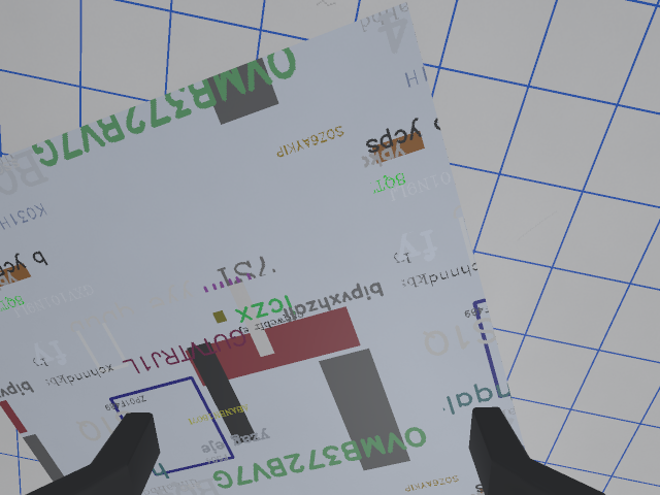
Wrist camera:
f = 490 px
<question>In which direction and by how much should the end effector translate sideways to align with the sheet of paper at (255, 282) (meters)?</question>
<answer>0.023 meters left or so.</answer>
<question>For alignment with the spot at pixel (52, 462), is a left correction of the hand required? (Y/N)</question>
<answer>Y</answer>
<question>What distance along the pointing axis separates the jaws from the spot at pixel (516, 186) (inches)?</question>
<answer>Around 1.5 inches forward.</answer>
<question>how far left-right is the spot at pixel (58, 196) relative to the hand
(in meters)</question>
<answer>0.093 meters left.</answer>
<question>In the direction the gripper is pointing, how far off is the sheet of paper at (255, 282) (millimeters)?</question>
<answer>Approximately 43 millimeters.</answer>
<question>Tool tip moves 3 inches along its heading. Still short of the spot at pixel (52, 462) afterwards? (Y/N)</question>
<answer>N</answer>
